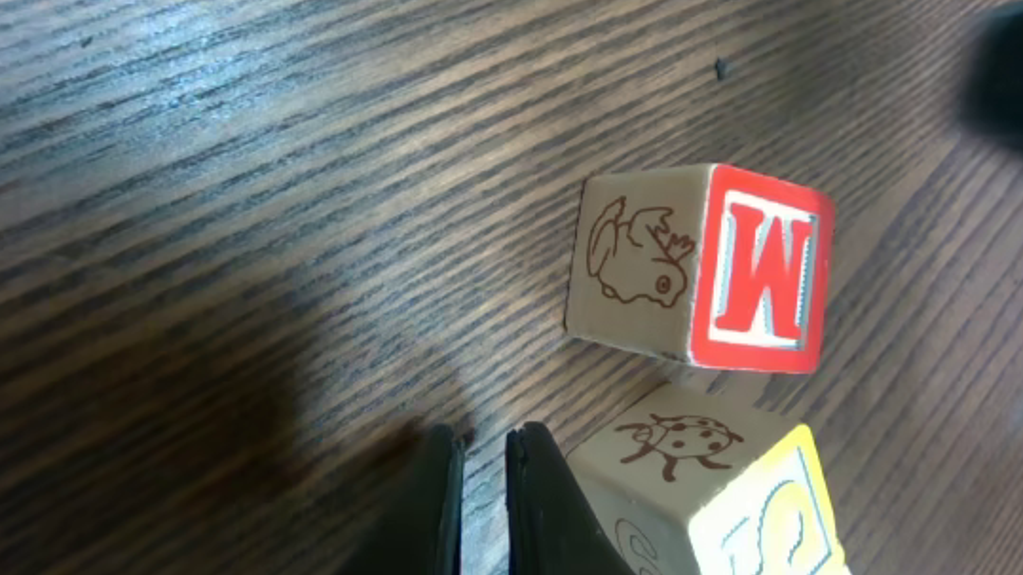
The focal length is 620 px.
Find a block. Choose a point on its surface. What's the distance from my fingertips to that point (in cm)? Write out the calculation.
Where the fingertips would meet: pixel (471, 457), depth ≈ 9.5 cm
Block: pixel (705, 238), depth ≈ 8.8 cm
Ahead = object depth − fingertip depth = 8.8 − 9.5 = -0.7 cm
Right of the fingertips ≈ 3.4 cm
Down from the fingertips ≈ -3.4 cm
Total distance = √(ahead² + right² + down²) = √((-0.7)² + 3.4² + (-3.4)²) = 4.9 cm
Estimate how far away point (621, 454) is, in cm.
10.7
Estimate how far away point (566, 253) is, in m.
0.12
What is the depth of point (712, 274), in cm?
8.9
